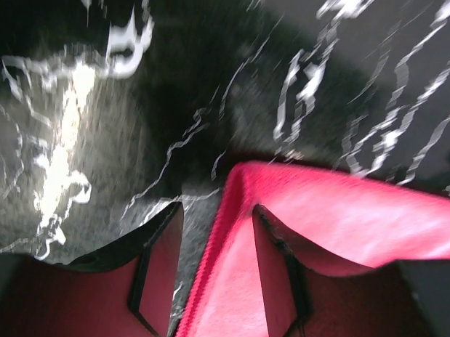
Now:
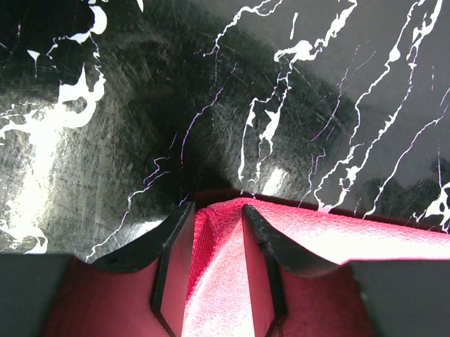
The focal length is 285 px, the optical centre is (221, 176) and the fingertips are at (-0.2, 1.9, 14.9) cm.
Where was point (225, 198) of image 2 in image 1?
[261, 157]
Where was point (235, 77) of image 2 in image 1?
[276, 32]
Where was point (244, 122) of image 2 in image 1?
[283, 80]
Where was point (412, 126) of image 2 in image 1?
out of view
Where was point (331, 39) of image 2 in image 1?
out of view
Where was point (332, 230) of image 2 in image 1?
[368, 195]
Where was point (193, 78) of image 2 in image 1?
[236, 28]
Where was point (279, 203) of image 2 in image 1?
[315, 165]
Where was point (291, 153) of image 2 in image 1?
[331, 113]
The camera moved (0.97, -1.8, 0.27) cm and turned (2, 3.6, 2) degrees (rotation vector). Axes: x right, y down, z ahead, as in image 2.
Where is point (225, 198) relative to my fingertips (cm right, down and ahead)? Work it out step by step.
Same point in image 1: (261, 157)
Lens distortion: small
With the camera's turn undone = (261, 157) rotated by (-2, -3.6, -2) degrees = (242, 166)
Parallax in y = 166 - 198 = -32 px
Pixels from centre = 166 - 176 = -10 px
Depth = (focal length * move down - pixels from centre * move ahead) / parallax = (285 * (-1.8) - (-10) * 0.27) / (-32) = (-513 - (-2.7)) / (-32) = -510.3 / (-32) = 15.9 cm
Right of the camera = (x - centre x) * depth / focal length = (225 - 221) * 15.9 / 285 = 0.2 cm
Down from the camera = (y - centre y) * depth / focal length = (198 - 176) * 15.9 / 285 = 1.2 cm
From the fingertips = (right, down, depth) - fingertips = (0.2, 1.2, 15.9) - (-0.2, 1.9, 14.9) = (0.4, -0.7, 1.0) cm
Is that point where the fingertips would close? maybe
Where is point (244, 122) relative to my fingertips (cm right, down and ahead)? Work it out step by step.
Same point in image 1: (283, 80)
Lens distortion: small
With the camera's turn undone = (283, 80) rotated by (-2, -3.6, -2) degrees = (261, 90)
Parallax in y = 90 - 122 = -32 px
Pixels from centre = 90 - 176 = -86 px
Depth = (focal length * move down - pixels from centre * move ahead) / parallax = (285 * (-1.8) - (-86) * 0.27) / (-32) = (-513 - (-23.22)) / (-32) = -489.78 / (-32) = 15.3 cm
Right of the camera = (x - centre x) * depth / focal length = (244 - 221) * 15.3 / 285 = 1.2 cm
Down from the camera = (y - centre y) * depth / focal length = (122 - 176) * 15.3 / 285 = -2.9 cm
From the fingertips = (right, down, depth) - fingertips = (1.2, -2.9, 15.3) - (-0.2, 1.9, 14.9) = (1.4, -4.8, 0.4) cm
Is that point where the fingertips would close? no
